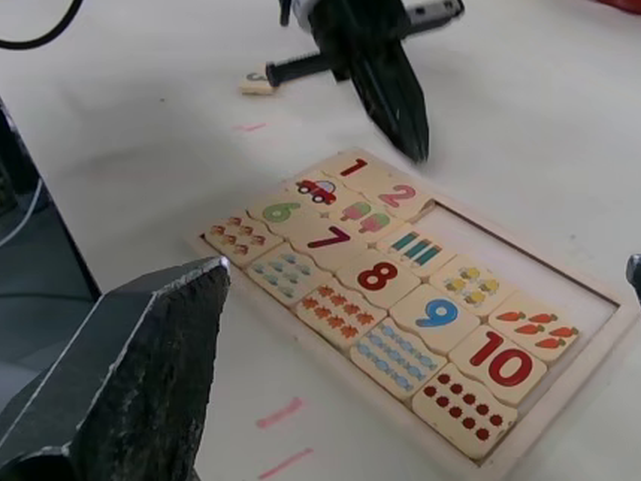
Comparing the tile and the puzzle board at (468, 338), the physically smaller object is the tile.
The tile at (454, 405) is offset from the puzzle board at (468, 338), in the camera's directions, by 0.009 m left, 0.023 m down and 0.026 m back.
